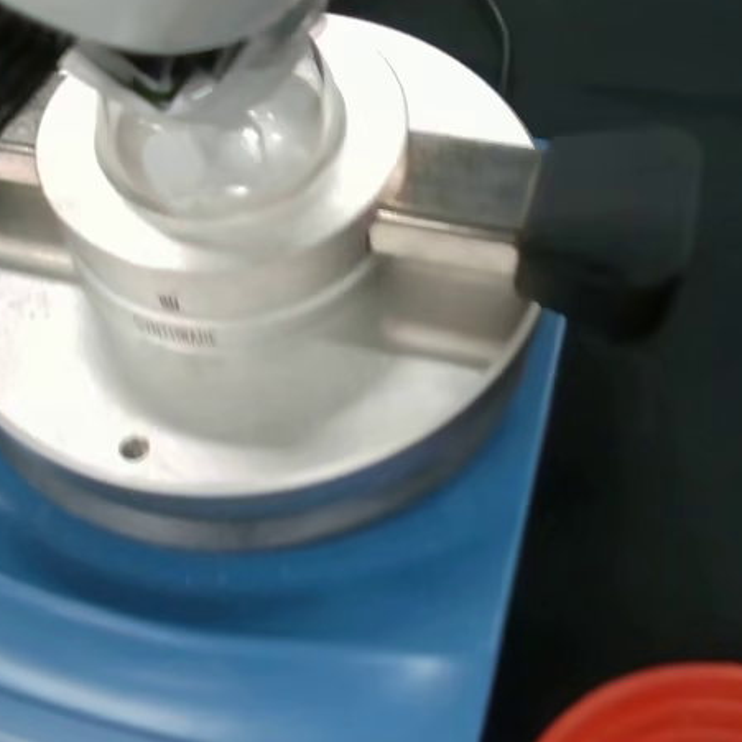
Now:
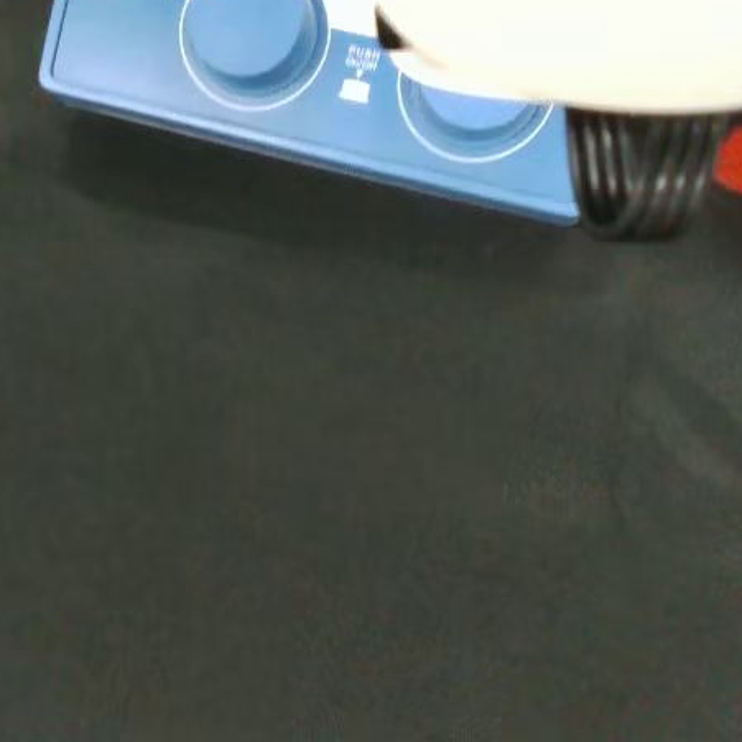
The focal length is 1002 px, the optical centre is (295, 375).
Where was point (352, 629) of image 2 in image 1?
out of view
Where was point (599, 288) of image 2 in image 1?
out of view
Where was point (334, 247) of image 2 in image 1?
out of view
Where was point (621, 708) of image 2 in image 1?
out of view
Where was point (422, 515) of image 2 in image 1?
out of view
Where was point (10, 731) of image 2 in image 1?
out of view
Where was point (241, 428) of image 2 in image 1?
out of view
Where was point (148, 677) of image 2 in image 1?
out of view
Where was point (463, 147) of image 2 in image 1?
out of view
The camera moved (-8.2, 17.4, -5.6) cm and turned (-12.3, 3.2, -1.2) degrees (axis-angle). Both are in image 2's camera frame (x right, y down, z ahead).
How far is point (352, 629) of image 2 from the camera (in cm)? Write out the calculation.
Same point in image 1: out of view, so can't triangulate
Depth by eye ≈ 25.7 cm
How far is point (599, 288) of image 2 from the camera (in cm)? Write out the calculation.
Same point in image 1: out of view, so can't triangulate
Depth by eye ≈ 28.6 cm
